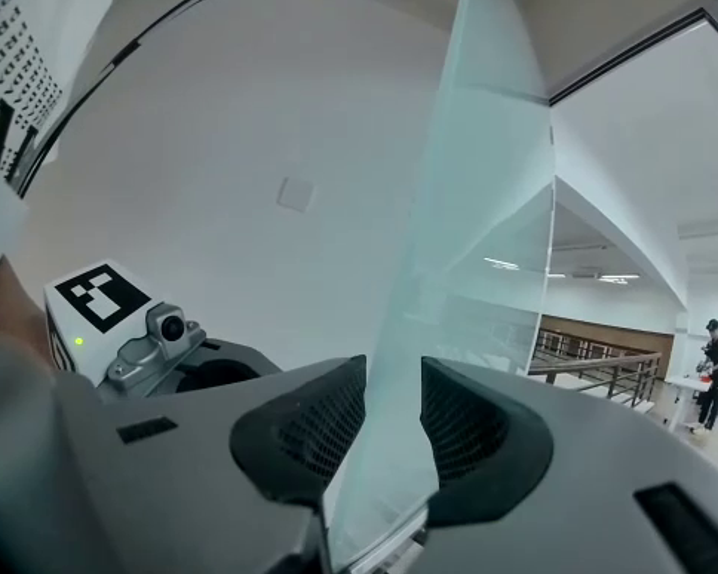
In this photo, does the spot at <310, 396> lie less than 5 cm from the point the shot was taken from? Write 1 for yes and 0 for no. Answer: 0
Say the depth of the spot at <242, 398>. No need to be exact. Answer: Measured from the camera, the spot at <242, 398> is 7 cm away.
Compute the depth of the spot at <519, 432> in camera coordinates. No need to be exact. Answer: Relative to the camera, the spot at <519, 432> sits at a depth of 5 cm.
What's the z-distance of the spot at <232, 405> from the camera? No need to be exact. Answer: From the viewpoint of this photo, the spot at <232, 405> is 6 cm away.
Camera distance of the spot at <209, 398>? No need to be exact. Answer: In camera coordinates, the spot at <209, 398> has a depth of 7 cm.
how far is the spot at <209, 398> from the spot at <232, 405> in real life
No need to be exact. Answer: The segment joining the spot at <232, 405> and the spot at <209, 398> has a length of 1 cm.
